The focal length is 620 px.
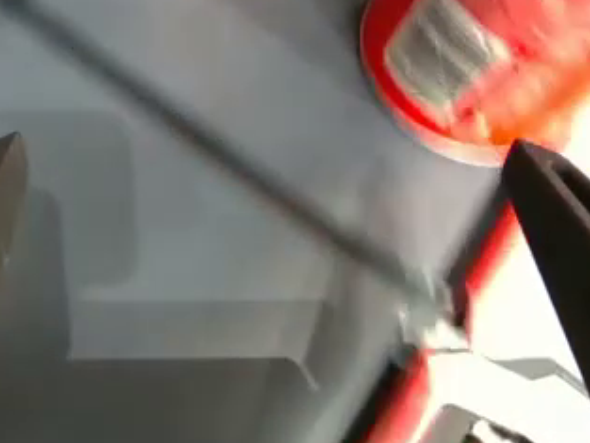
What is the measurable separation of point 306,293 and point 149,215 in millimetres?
45

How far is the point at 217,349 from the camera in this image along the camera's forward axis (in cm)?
15.2

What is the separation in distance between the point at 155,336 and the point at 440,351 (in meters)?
0.073

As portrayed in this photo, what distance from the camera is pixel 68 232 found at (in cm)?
15.4

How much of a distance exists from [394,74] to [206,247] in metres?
0.067

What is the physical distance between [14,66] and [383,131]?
107mm

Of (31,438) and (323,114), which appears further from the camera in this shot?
(323,114)

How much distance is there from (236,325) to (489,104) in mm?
81

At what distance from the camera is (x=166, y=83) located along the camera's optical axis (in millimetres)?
174

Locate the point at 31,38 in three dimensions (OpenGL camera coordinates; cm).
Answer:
(-7.6, 5.2, -17.0)

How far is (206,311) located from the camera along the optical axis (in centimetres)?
15.5

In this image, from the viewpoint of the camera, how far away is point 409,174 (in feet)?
0.587

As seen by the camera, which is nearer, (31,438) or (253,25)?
(31,438)

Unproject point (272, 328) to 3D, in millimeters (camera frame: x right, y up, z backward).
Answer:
(-6, -27, -157)

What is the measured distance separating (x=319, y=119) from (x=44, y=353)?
9.7 cm

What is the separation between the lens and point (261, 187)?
169 millimetres

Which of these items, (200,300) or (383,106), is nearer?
(200,300)

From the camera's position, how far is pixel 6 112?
161mm

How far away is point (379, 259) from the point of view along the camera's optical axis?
0.555ft

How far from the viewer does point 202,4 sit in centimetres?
18.5

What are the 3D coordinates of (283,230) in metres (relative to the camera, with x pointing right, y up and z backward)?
(-0.003, -0.003, -0.167)
